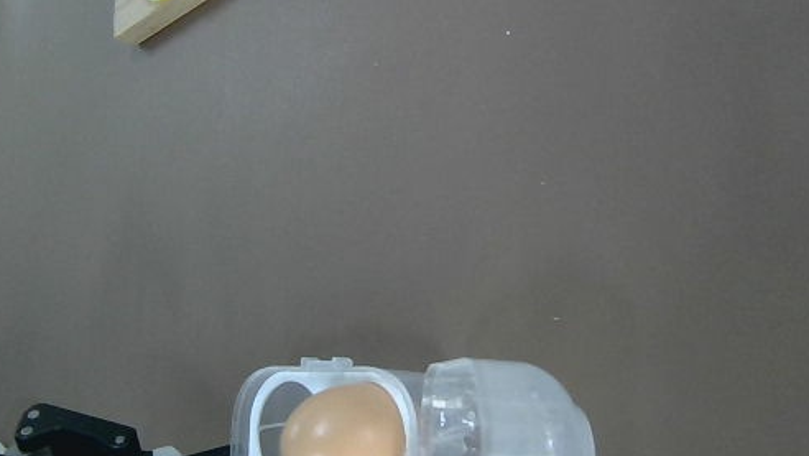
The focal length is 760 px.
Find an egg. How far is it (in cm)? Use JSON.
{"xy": [344, 437], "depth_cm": 25.9}
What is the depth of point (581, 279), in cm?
26.9
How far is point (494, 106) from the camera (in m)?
0.307
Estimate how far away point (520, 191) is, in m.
0.292
